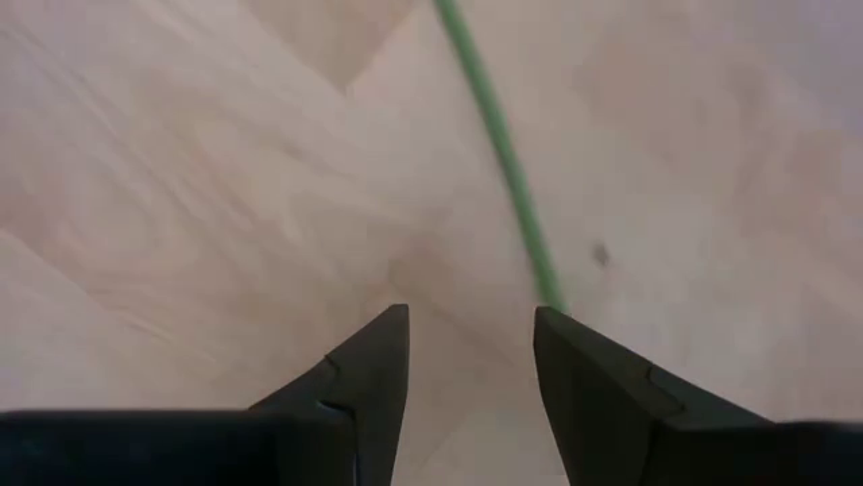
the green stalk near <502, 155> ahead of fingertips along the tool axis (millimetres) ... 44
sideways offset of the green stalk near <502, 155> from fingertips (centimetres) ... right: 1.1
